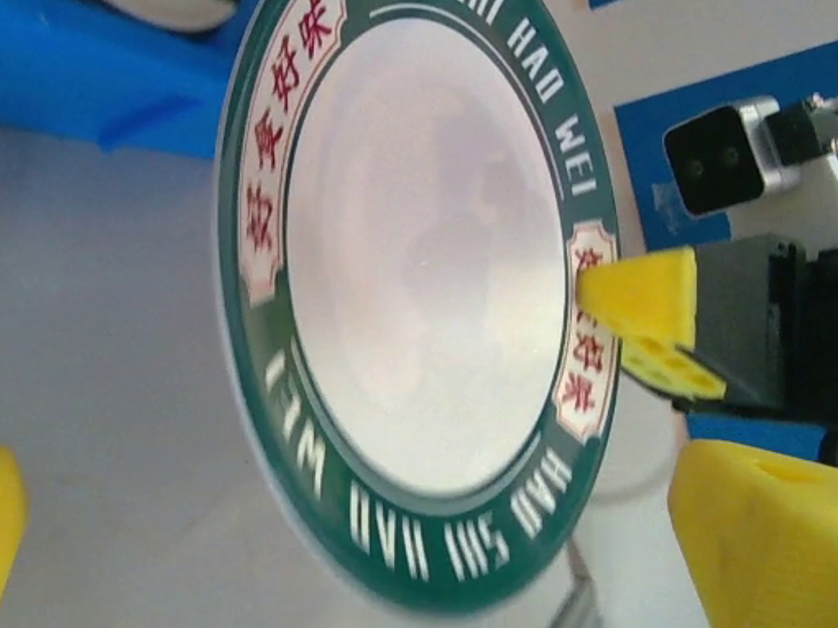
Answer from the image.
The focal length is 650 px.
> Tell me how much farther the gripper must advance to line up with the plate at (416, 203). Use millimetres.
98
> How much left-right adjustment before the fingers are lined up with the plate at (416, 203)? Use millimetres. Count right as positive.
21
